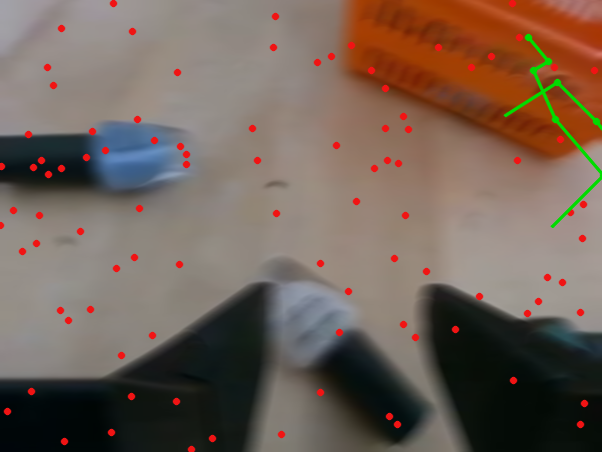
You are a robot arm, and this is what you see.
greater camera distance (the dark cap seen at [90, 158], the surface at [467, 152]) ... The surface at [467, 152].
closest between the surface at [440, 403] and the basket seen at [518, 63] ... The surface at [440, 403].
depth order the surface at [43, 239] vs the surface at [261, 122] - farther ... The surface at [261, 122].
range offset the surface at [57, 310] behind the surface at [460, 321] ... 34 mm.
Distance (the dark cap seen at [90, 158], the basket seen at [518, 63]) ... 174 mm.
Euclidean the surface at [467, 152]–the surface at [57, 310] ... 182 mm.
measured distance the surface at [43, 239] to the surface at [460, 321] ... 124 mm.
